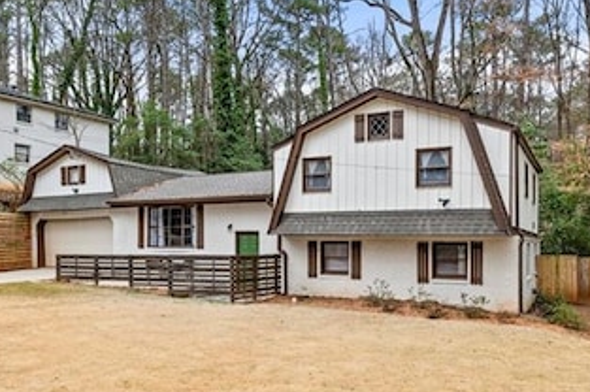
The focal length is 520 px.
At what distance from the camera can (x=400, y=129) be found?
1363 centimetres

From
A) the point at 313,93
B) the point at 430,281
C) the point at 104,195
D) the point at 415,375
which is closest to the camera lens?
the point at 415,375

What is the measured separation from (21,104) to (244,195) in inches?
681

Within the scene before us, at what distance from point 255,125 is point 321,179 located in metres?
19.0

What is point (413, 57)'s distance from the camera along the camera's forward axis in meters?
23.8

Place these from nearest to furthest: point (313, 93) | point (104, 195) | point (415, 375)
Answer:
point (415, 375)
point (104, 195)
point (313, 93)

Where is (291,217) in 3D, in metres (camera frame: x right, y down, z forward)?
(-0.04, 0.62, 15.08)

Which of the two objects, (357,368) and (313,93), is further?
(313,93)

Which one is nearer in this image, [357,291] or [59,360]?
[59,360]

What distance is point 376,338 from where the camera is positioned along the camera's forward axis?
958 centimetres

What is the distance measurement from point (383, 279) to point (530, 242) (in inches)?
182

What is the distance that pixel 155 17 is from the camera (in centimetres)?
2970

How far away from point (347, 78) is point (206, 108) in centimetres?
843

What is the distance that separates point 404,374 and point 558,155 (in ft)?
57.0

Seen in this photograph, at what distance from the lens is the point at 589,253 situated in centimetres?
1567

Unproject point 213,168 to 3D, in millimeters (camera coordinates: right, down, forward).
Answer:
(-4294, -1517, 28786)

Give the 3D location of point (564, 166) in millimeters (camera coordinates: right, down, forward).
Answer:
(9769, -1059, 17790)

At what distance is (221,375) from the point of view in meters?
6.96

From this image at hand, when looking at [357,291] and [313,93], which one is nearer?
[357,291]

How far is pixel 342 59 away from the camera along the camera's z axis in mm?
29556

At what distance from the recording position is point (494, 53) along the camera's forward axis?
2143 centimetres

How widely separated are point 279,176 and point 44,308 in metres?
6.99

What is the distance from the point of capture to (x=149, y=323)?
425 inches
